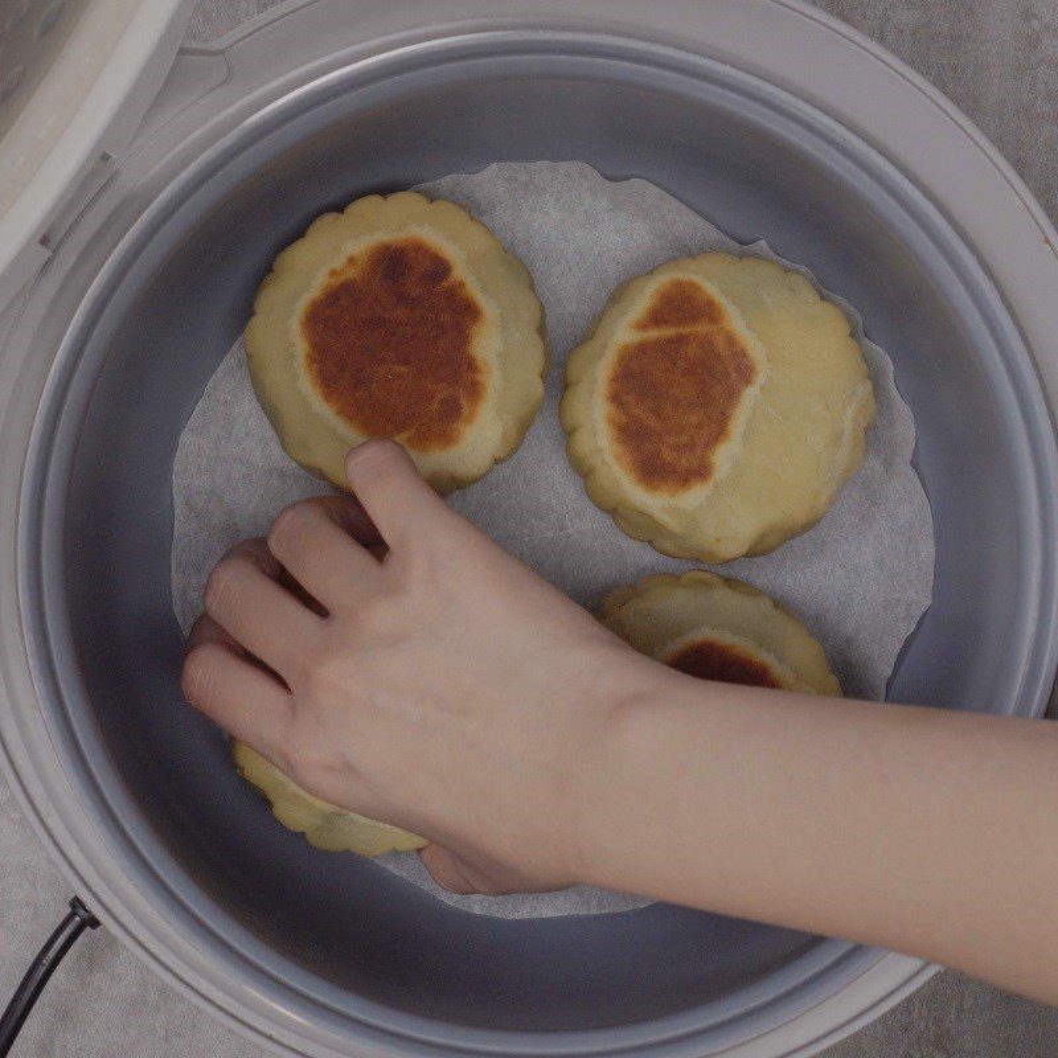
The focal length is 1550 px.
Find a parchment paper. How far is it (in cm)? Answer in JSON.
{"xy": [548, 495], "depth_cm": 44.8}
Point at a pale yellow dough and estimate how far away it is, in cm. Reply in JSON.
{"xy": [759, 401], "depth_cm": 42.1}
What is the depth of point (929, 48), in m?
0.453
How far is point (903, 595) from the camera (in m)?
0.434
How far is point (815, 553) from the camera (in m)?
0.444
